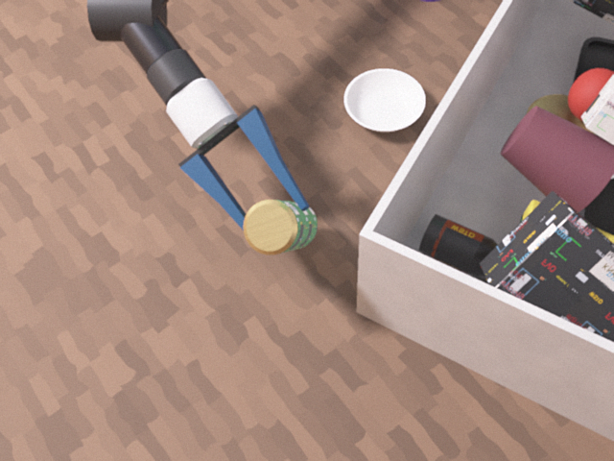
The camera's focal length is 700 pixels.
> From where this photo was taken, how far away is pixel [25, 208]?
86.5 cm
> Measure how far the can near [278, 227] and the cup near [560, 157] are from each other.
29.6 cm
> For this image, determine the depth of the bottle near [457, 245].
75.9 cm
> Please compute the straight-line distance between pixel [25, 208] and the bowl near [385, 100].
47.5 cm
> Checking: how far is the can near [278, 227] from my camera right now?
66.5 cm
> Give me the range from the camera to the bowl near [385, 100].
92.2 cm
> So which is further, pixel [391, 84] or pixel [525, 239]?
pixel [391, 84]
